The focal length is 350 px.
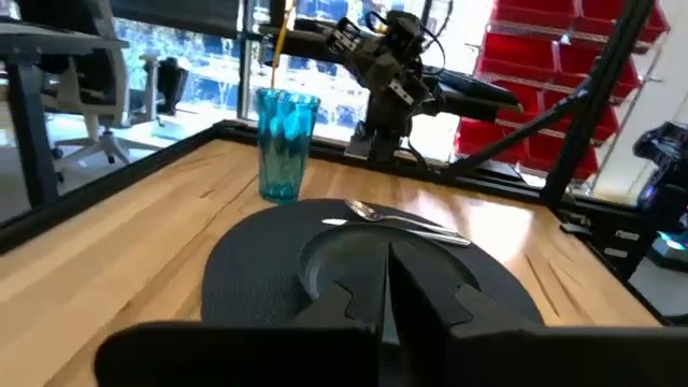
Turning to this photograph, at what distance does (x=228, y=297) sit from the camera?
326mm

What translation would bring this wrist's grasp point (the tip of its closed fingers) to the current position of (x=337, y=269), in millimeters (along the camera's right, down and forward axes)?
(-21, 60, 278)

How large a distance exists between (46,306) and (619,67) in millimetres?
844

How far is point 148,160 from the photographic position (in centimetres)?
54.7

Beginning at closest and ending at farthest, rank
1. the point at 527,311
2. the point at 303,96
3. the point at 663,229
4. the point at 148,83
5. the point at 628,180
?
the point at 527,311, the point at 303,96, the point at 663,229, the point at 148,83, the point at 628,180

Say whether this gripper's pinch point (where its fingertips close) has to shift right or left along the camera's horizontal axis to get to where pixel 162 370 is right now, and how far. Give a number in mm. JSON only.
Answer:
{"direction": "left", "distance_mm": 28}

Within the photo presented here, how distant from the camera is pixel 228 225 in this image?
0.447 m

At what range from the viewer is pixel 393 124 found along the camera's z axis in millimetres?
695

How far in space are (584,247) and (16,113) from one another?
1.547 meters

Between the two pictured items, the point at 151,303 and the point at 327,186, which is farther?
the point at 327,186

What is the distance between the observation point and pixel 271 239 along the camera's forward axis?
42.9 cm

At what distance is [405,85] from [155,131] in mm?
2799

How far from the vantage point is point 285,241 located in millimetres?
430

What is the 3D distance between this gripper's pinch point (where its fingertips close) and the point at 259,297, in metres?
0.255

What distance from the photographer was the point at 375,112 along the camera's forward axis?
0.692 metres

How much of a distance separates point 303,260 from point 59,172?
2353 mm

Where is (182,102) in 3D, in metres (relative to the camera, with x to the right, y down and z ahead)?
(-1.629, -0.947, 3.419)

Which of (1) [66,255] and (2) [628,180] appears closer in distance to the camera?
(1) [66,255]

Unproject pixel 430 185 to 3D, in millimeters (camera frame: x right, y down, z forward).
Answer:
(174, -27, 728)

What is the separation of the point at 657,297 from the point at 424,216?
1900 mm

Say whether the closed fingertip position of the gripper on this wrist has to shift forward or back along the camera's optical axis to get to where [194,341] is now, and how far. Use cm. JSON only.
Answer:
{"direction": "back", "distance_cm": 7.6}

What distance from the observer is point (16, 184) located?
1686mm

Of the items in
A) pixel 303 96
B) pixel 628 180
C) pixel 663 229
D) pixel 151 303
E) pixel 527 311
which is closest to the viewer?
pixel 151 303

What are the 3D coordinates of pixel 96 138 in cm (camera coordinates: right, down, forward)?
(-158.6, -38.2, 217.8)

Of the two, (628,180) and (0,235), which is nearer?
(0,235)

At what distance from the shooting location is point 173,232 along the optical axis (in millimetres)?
410

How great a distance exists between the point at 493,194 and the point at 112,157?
2444 mm
